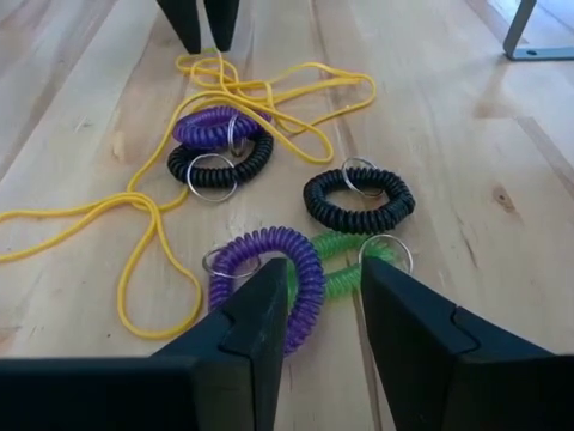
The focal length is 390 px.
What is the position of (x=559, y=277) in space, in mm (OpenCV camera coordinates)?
(116, 26, 162)

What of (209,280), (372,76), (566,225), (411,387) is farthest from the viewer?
(372,76)

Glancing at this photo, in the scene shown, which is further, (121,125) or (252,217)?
(121,125)

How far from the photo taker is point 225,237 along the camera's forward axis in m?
0.180

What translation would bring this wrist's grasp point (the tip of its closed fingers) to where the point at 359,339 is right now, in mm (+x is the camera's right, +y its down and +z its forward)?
(14, 28, 37)

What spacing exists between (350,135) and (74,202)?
0.500 ft

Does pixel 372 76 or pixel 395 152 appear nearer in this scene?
pixel 395 152

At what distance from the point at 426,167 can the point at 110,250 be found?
0.535ft

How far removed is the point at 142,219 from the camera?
0.188m

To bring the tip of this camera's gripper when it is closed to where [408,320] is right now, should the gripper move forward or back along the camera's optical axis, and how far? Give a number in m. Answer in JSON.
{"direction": "back", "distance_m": 0.033}

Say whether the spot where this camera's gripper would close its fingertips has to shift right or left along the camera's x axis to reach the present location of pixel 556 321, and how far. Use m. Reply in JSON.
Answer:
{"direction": "right", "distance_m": 0.093}

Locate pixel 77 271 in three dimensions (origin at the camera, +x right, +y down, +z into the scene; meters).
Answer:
(-0.090, 0.024, 0.169)

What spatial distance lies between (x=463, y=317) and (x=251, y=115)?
0.520 feet

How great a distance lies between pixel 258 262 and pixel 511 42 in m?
0.258

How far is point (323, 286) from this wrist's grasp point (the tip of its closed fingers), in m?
0.039

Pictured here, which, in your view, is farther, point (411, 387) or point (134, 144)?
point (134, 144)

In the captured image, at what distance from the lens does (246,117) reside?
0.670 feet

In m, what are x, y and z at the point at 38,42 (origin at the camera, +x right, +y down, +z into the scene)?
(-0.199, -0.139, 0.315)

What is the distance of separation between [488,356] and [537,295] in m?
0.123

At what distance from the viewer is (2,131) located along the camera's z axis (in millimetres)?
237

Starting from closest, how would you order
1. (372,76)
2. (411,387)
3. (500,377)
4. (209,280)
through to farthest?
1. (500,377)
2. (411,387)
3. (209,280)
4. (372,76)

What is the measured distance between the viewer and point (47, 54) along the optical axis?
301 mm

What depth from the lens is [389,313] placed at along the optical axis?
86 millimetres

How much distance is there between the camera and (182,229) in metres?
0.184

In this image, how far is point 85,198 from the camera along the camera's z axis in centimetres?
19.8

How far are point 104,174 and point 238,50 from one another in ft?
0.496

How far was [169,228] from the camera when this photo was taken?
184 millimetres
